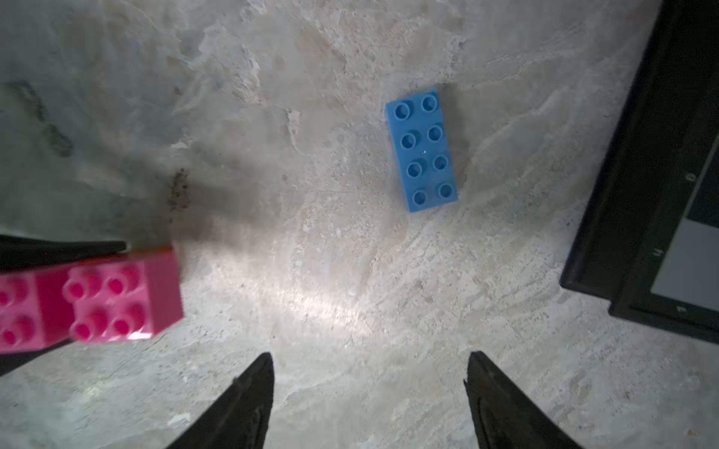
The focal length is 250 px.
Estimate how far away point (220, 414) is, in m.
0.067
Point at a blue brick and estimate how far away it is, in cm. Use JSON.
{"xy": [422, 149], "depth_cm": 15.0}
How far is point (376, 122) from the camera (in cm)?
16.6
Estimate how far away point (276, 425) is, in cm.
20.5
